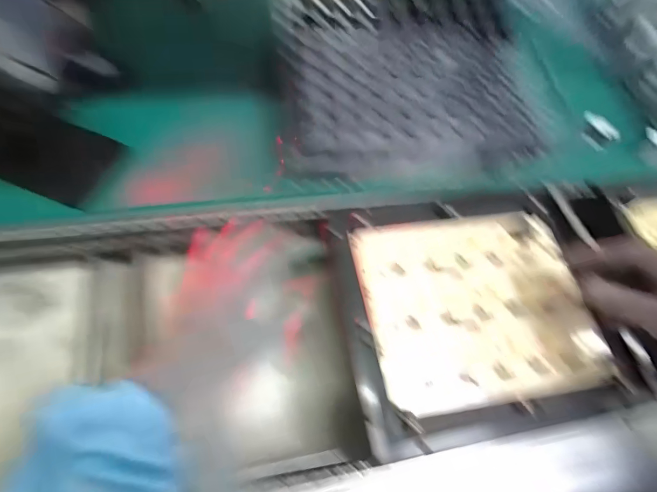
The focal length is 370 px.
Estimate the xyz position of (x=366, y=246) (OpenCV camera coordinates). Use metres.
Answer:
(0.037, 0.000, 0.376)

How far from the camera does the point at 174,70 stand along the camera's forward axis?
47.6 centimetres

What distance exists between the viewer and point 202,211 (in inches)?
14.42

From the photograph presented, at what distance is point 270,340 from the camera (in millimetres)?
421

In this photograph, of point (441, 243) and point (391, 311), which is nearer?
point (391, 311)

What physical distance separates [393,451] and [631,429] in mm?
207

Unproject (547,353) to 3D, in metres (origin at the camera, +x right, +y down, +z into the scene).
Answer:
(0.201, 0.099, 0.353)

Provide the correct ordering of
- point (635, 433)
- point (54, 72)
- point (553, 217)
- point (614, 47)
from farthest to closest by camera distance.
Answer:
point (614, 47), point (553, 217), point (635, 433), point (54, 72)

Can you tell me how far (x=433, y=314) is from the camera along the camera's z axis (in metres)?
0.355

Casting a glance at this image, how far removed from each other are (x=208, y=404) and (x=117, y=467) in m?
0.165

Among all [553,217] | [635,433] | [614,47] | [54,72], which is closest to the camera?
[54,72]

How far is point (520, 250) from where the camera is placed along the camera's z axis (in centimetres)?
39.8

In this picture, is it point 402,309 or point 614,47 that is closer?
point 402,309

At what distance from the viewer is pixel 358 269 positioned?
0.363 m

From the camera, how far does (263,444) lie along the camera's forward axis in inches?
15.26

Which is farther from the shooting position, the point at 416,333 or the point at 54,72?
the point at 416,333

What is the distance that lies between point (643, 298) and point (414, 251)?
177 mm

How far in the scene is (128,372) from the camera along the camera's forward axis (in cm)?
37.2

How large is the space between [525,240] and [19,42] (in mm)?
452

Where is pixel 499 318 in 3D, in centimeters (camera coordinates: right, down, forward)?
(16.1, 6.8, 36.0)

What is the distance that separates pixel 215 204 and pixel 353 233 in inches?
5.57

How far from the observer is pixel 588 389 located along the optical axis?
0.338 metres

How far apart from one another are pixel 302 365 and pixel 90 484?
0.743 feet
